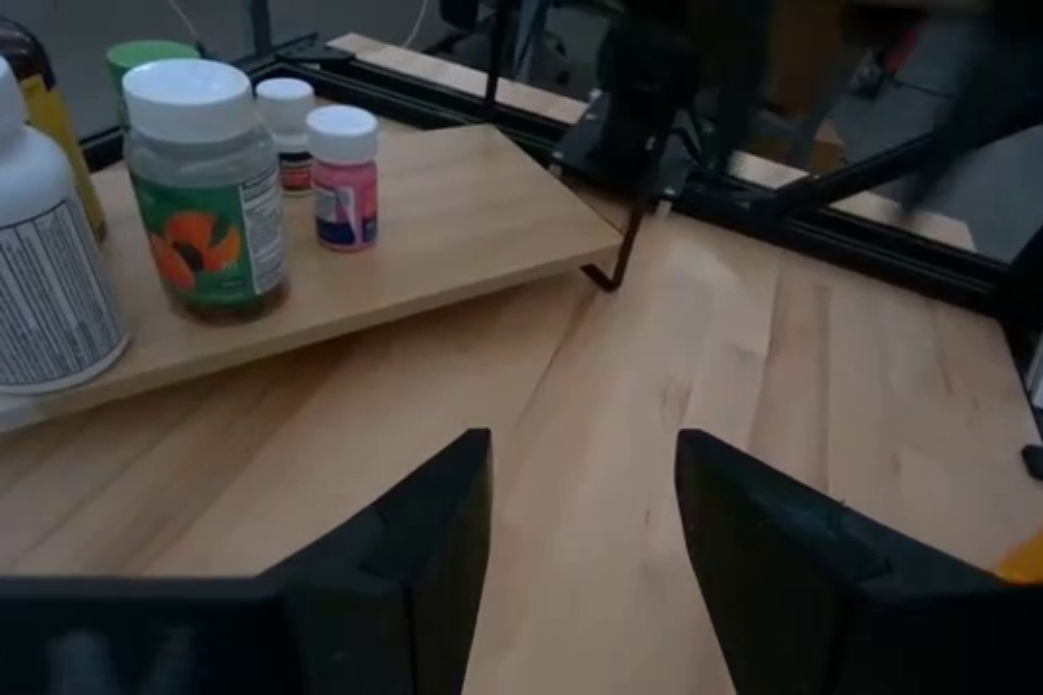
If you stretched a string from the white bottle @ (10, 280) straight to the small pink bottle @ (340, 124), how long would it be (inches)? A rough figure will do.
7 inches
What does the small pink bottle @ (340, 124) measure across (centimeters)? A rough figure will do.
4 centimeters
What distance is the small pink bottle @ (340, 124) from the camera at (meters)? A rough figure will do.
0.34 meters
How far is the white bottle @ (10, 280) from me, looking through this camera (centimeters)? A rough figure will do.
23 centimeters
